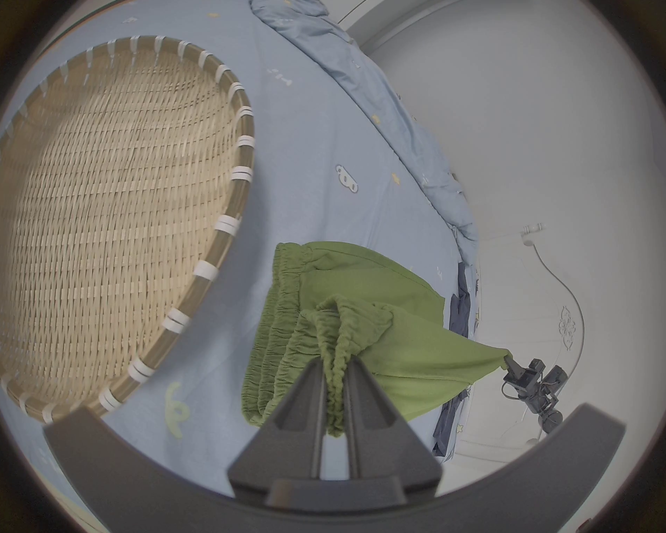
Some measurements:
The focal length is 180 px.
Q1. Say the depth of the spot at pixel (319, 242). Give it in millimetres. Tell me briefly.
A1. The spot at pixel (319, 242) sits about 197 millimetres away.

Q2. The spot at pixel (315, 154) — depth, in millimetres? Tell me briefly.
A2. About 224 millimetres.

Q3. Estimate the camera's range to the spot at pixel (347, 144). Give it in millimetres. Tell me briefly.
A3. I'd say 276 millimetres.

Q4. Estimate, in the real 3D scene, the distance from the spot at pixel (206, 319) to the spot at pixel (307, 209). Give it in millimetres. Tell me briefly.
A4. Around 151 millimetres.

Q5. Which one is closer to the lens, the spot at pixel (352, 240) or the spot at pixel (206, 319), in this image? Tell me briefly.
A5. The spot at pixel (206, 319) is in front.

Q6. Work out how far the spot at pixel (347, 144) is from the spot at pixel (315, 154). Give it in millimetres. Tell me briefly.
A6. Close to 93 millimetres.

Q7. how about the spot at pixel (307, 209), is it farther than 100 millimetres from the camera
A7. yes

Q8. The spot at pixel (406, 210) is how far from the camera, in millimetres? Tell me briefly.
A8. 365 millimetres from the camera.

